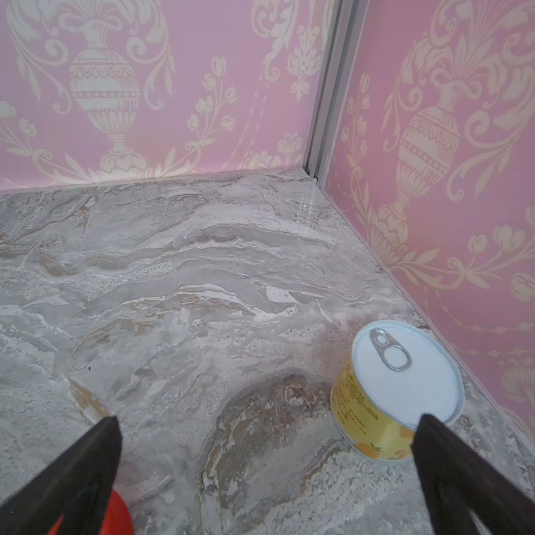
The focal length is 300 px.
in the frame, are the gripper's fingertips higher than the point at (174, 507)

yes

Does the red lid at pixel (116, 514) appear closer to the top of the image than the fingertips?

no

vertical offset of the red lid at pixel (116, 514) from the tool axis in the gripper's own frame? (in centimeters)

10.8 cm down

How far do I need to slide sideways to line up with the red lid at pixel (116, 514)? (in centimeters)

8.4 cm to the left

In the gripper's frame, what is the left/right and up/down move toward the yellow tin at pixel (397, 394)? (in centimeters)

8.5 cm to the right; 6.9 cm down

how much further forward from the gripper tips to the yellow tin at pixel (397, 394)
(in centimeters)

about 7.5 cm

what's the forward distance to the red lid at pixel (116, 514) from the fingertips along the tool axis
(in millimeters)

about 30 mm

